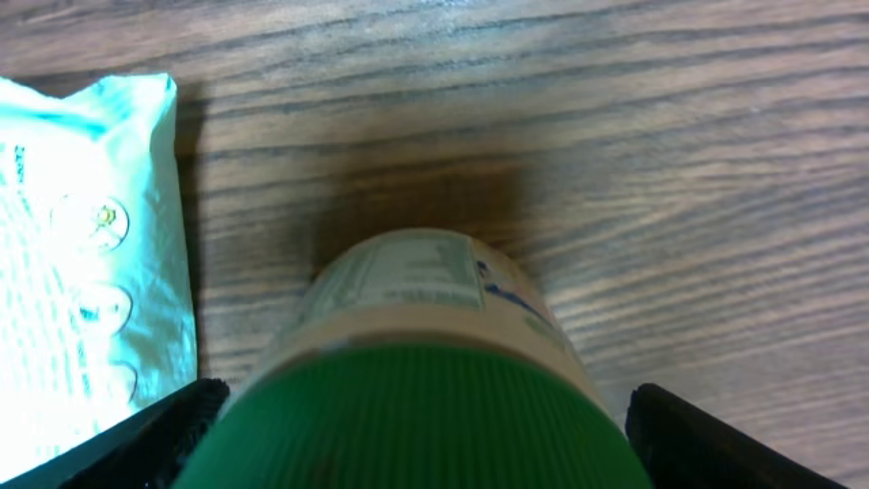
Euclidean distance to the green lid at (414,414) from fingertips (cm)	5
